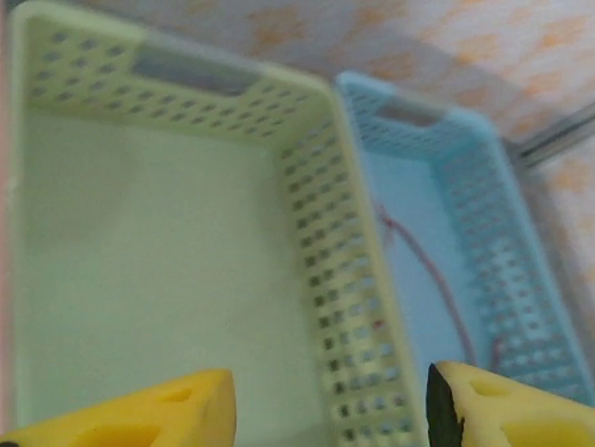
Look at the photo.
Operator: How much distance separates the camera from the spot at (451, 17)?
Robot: 47.4 cm
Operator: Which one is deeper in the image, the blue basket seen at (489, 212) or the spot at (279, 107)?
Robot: the blue basket seen at (489, 212)
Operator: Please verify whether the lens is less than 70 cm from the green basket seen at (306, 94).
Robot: yes
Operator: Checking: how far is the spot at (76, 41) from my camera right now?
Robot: 27.5 cm
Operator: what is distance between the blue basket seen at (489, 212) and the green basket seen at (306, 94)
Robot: 24.2 cm
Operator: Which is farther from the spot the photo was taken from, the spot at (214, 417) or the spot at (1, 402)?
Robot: the spot at (1, 402)
